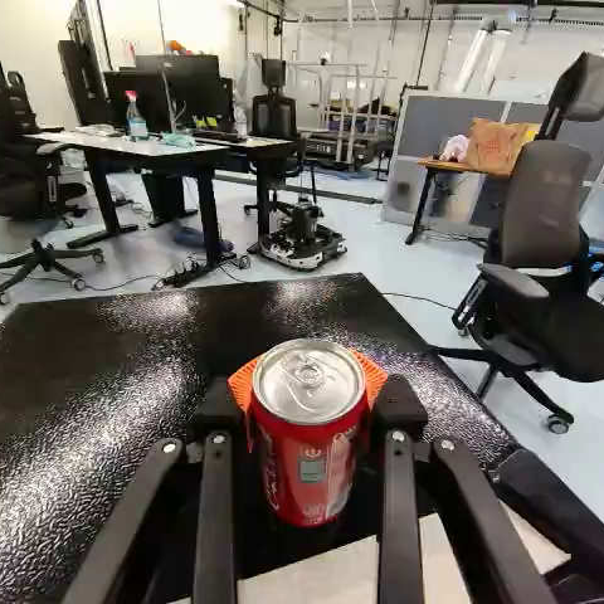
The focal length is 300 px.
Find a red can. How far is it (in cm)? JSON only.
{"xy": [310, 405], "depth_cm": 13.4}
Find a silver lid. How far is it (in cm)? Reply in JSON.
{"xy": [306, 380], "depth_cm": 14.4}
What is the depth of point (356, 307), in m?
0.401
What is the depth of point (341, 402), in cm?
13.7
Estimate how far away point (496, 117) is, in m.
2.481
